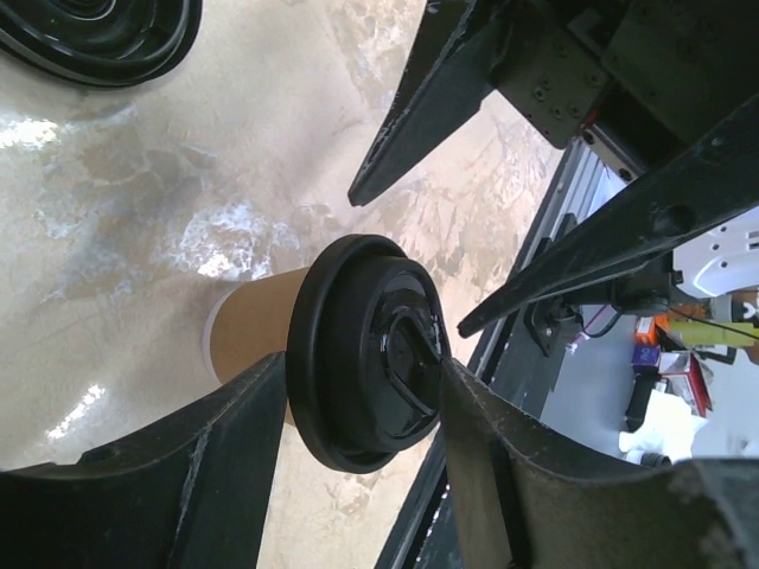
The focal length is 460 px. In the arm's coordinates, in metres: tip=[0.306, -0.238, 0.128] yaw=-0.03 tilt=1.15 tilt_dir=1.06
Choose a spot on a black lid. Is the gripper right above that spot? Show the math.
Black lid: at (368, 350)
Spot straight below the gripper: (361, 364)
Error right in the picture ≈ 0.001 m
Error up in the picture ≈ 0.005 m
Picture right, in the arm's axes = (cos(yaw), sin(yaw)) = (cos(-0.03), sin(-0.03)) = (1.000, -0.030)
Picture up, in the arm's axes = (-sin(yaw), cos(yaw)) = (0.030, 1.000)
Move = error right · picture right + error up · picture up = 0.001 · (1.000, -0.030) + 0.005 · (0.030, 1.000) = (0.001, 0.005) m
New position = tip + move = (0.306, -0.238) + (0.001, 0.005) = (0.307, -0.233) m
Length of the move = √(0.001² + 0.005²) = 0.005 m
Lined up (within 0.02 m)? 0.005 < 0.02, so yes
